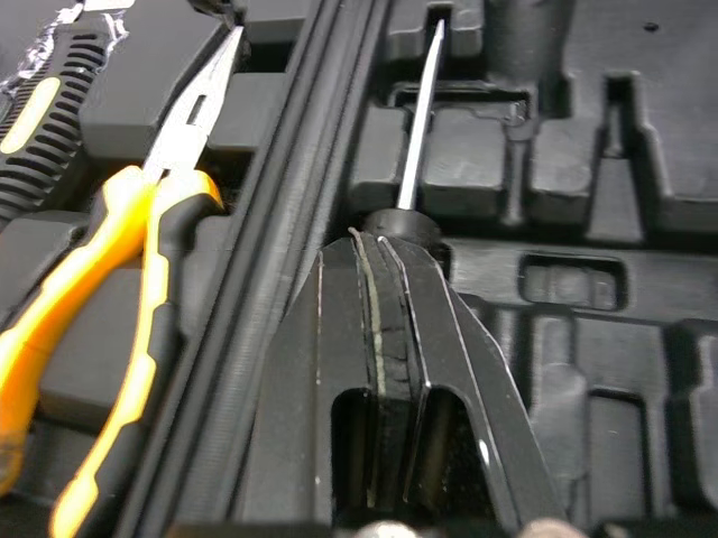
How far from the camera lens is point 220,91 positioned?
141mm

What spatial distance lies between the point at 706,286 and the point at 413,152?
78mm

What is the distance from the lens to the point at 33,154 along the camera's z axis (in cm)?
14.2

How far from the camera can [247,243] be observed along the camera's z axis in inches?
4.25

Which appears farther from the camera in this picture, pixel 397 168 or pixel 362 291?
pixel 397 168

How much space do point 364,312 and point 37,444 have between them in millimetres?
106

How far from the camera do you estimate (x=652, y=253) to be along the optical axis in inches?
4.26

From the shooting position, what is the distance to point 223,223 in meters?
0.12

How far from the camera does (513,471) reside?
52 mm

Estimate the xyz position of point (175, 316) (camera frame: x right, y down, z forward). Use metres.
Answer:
(-0.044, 0.012, 0.106)

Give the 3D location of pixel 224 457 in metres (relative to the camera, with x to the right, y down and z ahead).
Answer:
(-0.027, 0.039, 0.090)

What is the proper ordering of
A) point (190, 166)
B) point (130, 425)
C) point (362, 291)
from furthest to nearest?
point (190, 166) → point (130, 425) → point (362, 291)

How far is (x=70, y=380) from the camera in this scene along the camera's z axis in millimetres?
109

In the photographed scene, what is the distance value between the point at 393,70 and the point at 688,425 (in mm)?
124

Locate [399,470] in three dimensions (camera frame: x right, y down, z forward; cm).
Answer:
(0.6, 2.9, 6.2)

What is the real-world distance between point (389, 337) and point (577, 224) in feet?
0.23

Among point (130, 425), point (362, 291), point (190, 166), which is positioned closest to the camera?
point (362, 291)

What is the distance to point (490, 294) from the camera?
111 millimetres

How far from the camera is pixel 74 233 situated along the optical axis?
126 millimetres

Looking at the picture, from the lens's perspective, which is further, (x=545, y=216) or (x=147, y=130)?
(x=147, y=130)

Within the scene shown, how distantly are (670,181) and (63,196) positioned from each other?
17.7cm

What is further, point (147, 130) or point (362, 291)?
point (147, 130)

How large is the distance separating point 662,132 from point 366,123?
7.5 cm
